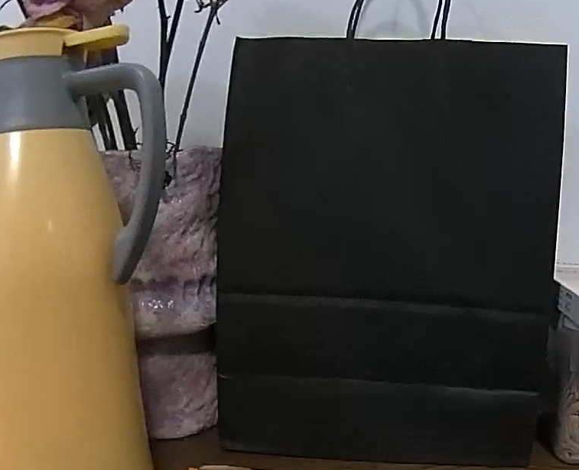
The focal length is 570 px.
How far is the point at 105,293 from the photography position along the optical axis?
1.060 feet

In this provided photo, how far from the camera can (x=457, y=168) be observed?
393 mm

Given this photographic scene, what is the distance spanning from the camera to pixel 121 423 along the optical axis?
0.34m

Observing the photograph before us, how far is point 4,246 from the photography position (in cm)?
28.8

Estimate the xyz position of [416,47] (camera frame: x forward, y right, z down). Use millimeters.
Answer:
(402, 87, -142)

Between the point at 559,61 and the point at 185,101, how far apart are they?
32.4 centimetres

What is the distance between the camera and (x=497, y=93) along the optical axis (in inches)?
14.99

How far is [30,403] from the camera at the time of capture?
29.2 centimetres

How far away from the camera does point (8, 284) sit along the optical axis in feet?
0.94

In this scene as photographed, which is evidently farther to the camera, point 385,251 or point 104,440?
point 385,251

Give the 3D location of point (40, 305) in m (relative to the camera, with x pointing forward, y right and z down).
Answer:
(0.296, -0.141, 0.032)

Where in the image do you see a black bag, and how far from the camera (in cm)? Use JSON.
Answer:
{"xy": [391, 248], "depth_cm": 40.9}

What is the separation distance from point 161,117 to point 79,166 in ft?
0.19

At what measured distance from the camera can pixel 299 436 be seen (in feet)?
1.40

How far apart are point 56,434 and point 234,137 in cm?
24.4

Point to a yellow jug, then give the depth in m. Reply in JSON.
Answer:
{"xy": [32, 309], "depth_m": 0.293}

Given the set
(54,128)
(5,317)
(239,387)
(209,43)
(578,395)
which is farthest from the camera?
(209,43)

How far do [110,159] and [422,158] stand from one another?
0.23 metres

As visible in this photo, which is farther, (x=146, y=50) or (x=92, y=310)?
(x=146, y=50)
